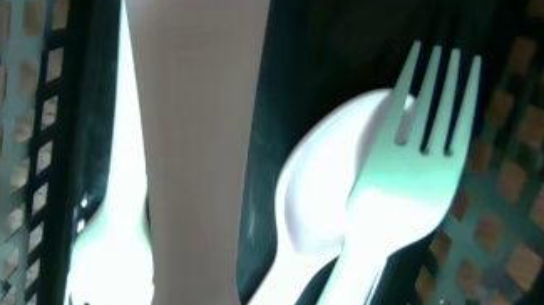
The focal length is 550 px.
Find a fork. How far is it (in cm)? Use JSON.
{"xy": [404, 190], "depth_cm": 13.7}
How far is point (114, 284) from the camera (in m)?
0.169
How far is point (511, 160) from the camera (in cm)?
11.7
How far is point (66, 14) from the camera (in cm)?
12.8
